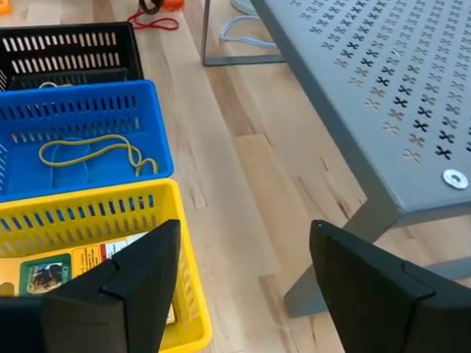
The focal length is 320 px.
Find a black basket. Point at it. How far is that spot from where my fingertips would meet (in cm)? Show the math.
Where the fingertips would meet: at (245, 231), depth ≈ 10.9 cm
Black basket: at (78, 54), depth ≈ 35.9 cm
Ahead = object depth - fingertip depth = 35.9 - 10.9 = 25.0 cm
Right of the fingertips ≈ -16.5 cm
Down from the fingertips ≈ -15.8 cm
Straight-line distance = √(ahead² + right² + down²) = √(25.0² + (-16.5)² + (-15.8)²) = 33.9 cm
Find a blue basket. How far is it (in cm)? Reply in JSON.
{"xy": [11, 121], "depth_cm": 28.0}
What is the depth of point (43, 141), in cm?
30.2
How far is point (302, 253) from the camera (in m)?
0.267
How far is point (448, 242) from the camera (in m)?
0.286
